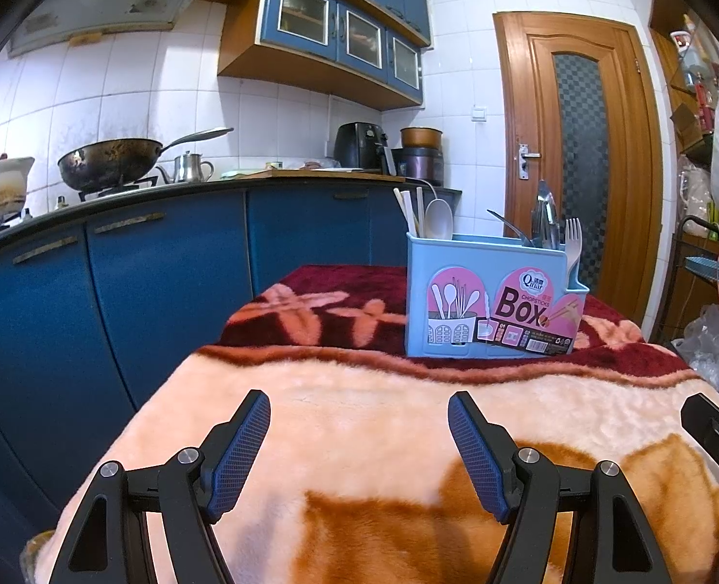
1. Tell me the distance from the viewpoint to the table run blue cabinets @ (125, 293). [centimetres]
About 46.6 centimeters
2. Of the white spoon @ (438, 217) and the box @ (495, 299), which has the smaller depth?
The box
3. Pick the nearer of the spot at (576, 109) and the white fork @ (573, 236).
The white fork @ (573, 236)
4. Between the spot at (291, 300) and the white fork @ (573, 236), what's the distance? [centimetres]
About 35.8 centimeters
